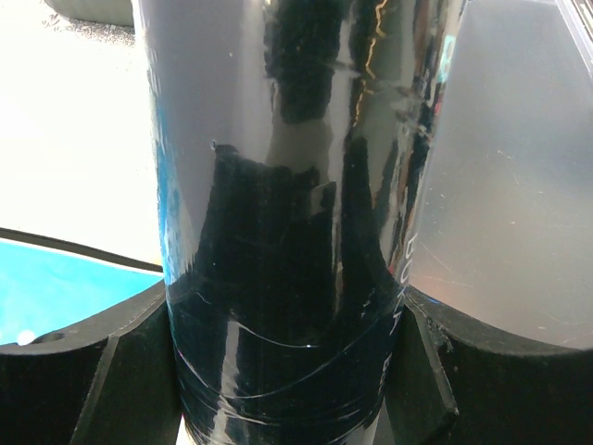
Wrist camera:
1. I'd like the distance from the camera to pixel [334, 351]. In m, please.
0.083 meters
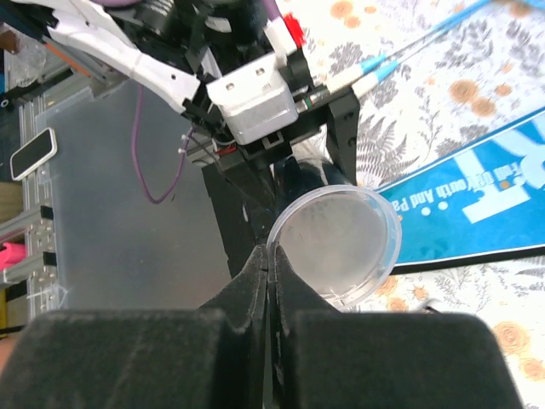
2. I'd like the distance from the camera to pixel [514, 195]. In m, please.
0.456 meters
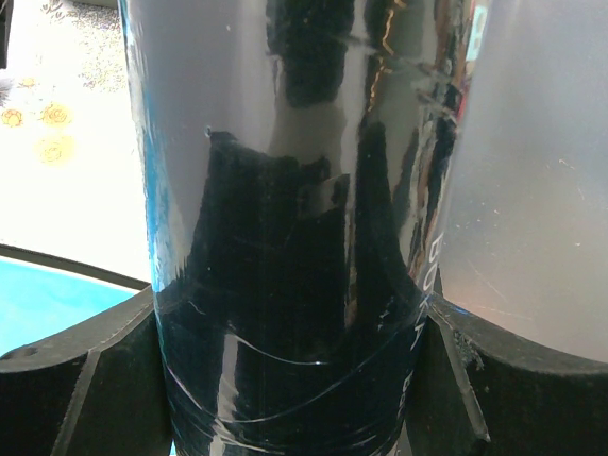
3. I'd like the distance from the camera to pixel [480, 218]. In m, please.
0.422 meters
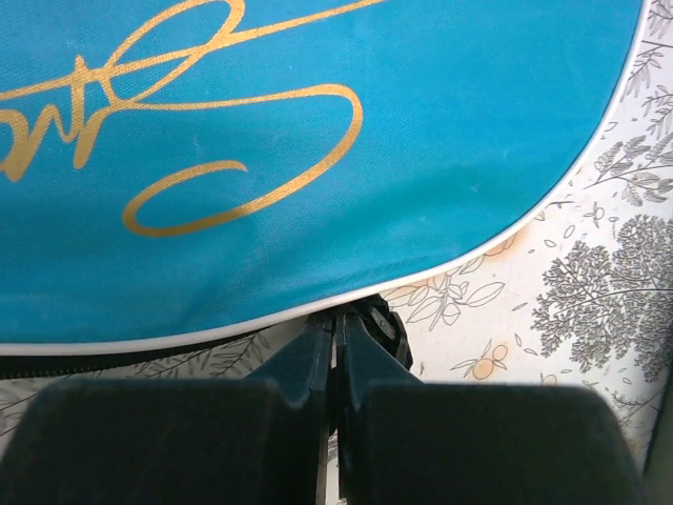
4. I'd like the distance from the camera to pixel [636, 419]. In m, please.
0.245 meters
